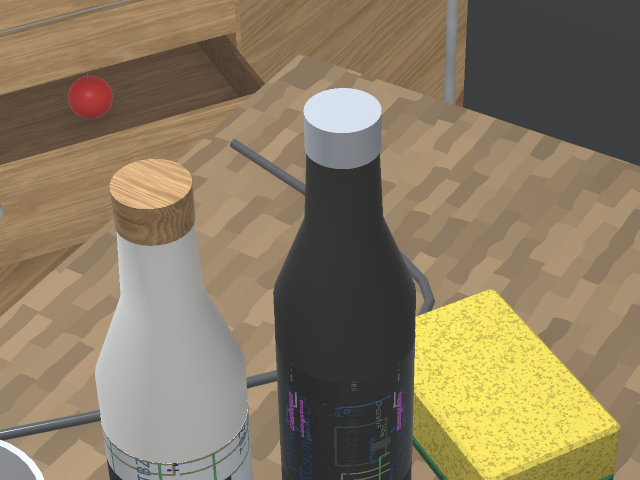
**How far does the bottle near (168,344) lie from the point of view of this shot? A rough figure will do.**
62 centimetres

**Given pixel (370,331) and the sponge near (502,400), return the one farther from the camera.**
the sponge near (502,400)

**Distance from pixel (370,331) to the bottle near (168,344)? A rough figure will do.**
9 centimetres

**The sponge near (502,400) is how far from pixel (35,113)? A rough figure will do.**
159 centimetres

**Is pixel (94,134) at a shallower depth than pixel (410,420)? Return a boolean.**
false

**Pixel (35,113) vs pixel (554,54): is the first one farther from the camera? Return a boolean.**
true

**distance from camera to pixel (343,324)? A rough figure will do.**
67 centimetres

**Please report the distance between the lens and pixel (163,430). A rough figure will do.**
64 centimetres

